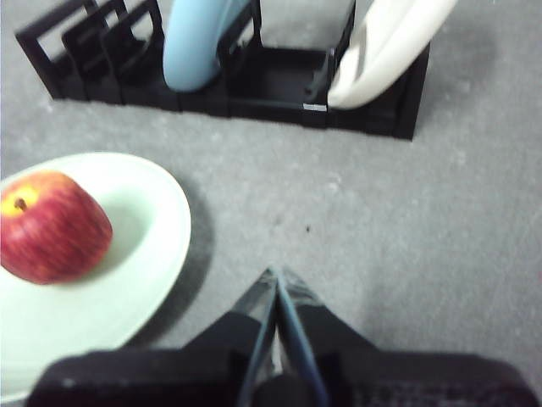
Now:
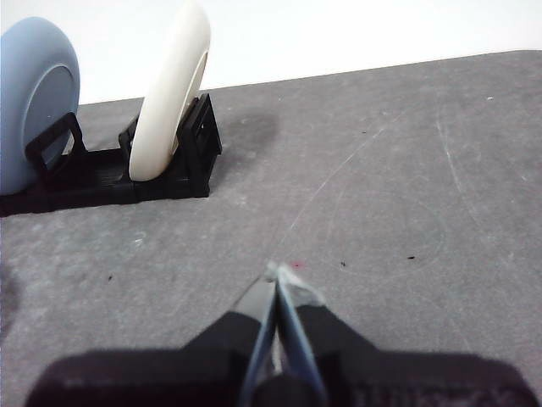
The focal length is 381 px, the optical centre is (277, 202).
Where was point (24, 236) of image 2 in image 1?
[205, 146]
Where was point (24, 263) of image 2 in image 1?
[210, 182]
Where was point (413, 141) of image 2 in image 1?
out of view
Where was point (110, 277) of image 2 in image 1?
[308, 229]
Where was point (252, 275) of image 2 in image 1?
[487, 278]
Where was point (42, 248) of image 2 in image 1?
[226, 166]
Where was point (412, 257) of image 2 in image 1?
out of view
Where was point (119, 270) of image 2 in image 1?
[317, 222]
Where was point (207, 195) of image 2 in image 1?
[410, 138]
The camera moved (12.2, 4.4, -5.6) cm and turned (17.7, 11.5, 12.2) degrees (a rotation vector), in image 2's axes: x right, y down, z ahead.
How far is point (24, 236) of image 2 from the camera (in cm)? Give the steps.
Same point in image 1: (205, 146)
Lens distortion: small
With the camera's turn undone = (205, 146) rotated by (-17.7, -11.5, -12.2) degrees = (122, 291)
Parallax in x = 122 - 24 = 98 px
Pixels from centre = 122 - 277 = -155 px
Depth = (focal length * move right - pixels from centre * move ahead) / parallax = (381 * 12.2 - (-155) * (-5.6)) / 98 = (4648.2 - 868) / 98 = 3780.2 / 98 = 38.6 cm
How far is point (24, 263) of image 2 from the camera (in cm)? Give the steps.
Same point in image 1: (210, 182)
Lens distortion: small
With the camera's turn undone = (210, 182) rotated by (-17.7, -11.5, -12.2) degrees = (133, 329)
Parallax in x = 133 - 24 = 109 px
Pixels from centre = 133 - 277 = -144 px
Depth = (focal length * move right - pixels from centre * move ahead) / parallax = (381 * 12.2 - (-144) * (-5.6)) / 109 = (4648.2 - 806.4) / 109 = 3841.8 / 109 = 35.2 cm
